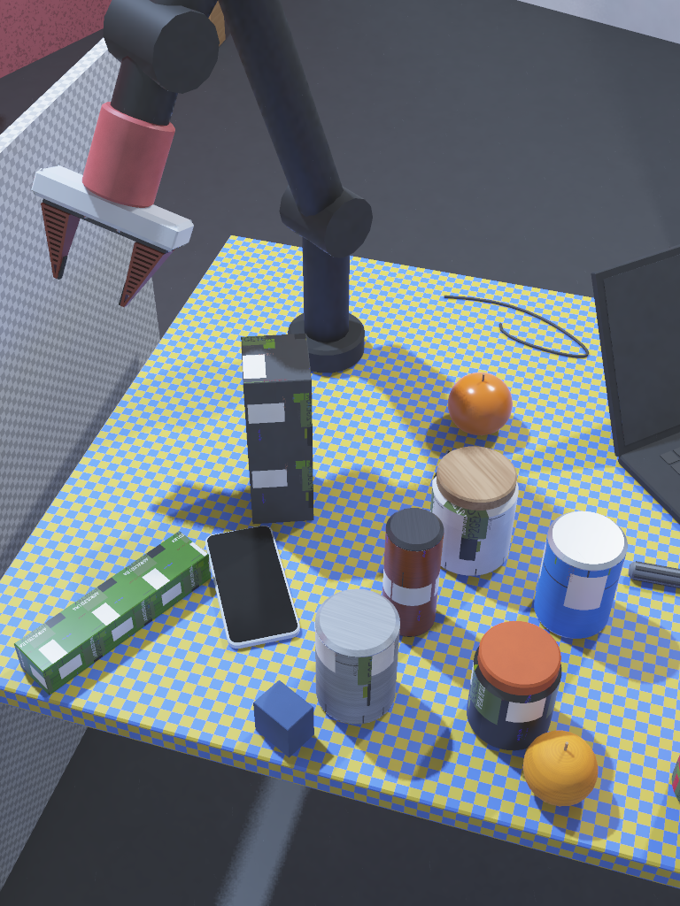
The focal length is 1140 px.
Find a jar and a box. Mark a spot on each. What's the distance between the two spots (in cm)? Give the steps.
Jar: at (513, 685), depth ≈ 94.8 cm
Box: at (112, 612), depth ≈ 107.7 cm
Difference in the image plane ≈ 36.3 cm
Depth difference = 107.7 − 94.8 = 12.9 cm
Distance = √(difference in the image plane² + depth difference²) = √(36.3² + 12.9²) = 38.5 cm
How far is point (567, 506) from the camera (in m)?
1.23
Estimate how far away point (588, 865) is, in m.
1.68
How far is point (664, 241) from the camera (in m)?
2.89
